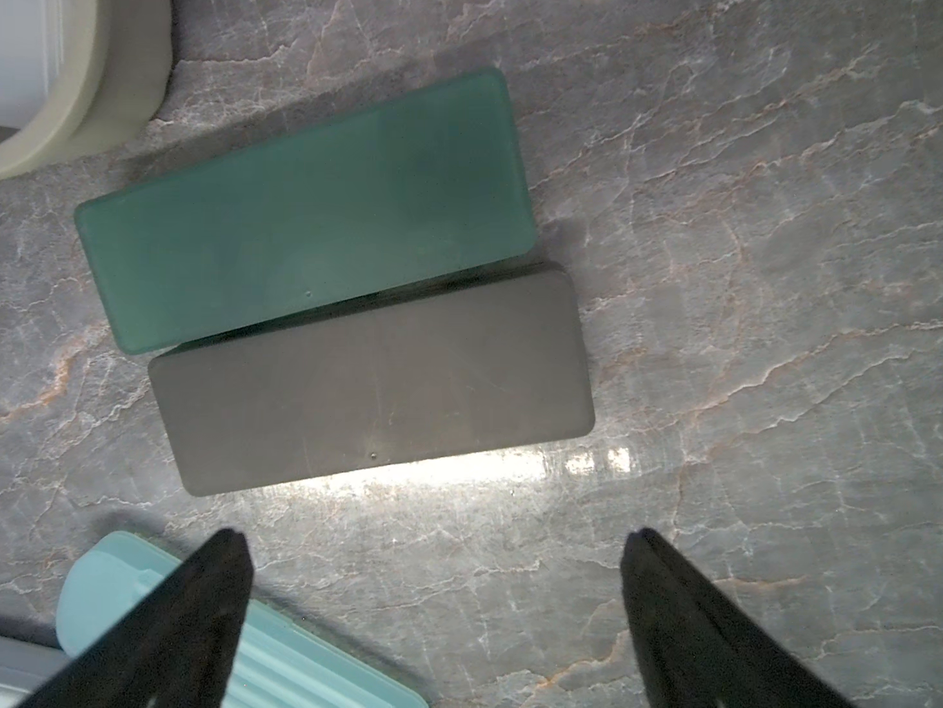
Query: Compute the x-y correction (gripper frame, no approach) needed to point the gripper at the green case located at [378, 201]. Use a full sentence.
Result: Aiming the tool tip at the green case located at [378, 201] without moving forward requires 21 millimeters to the left and 48 millimeters up.
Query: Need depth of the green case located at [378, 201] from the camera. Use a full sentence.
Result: The range from the camera to the green case located at [378, 201] is 171 millimeters.
